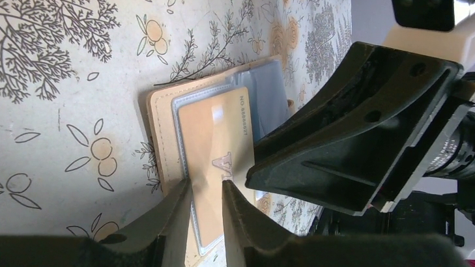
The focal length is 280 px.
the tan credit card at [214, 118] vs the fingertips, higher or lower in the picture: Higher.
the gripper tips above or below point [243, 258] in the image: Above.
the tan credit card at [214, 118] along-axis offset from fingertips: 0.03 metres.
